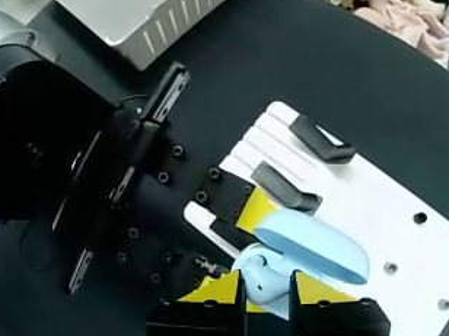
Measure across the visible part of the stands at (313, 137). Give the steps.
Real size ≈ 6.6 cm
Opposite edges: (292, 123), (349, 161)
Size in pixels = √((349 - 292)² + (161 - 123)²) = 69 px
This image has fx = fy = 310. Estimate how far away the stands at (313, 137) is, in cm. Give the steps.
Distance from the camera = focal length × real size / size in pixels = 310 × 6.6 / 69 = 29.7 cm
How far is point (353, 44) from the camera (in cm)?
37.0
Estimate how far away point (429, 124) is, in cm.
33.5
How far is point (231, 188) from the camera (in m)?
0.133
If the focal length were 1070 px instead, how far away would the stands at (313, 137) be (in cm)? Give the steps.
Distance from the camera = focal length × real size / size in pixels = 1070 × 6.6 / 69 = 102.3 cm
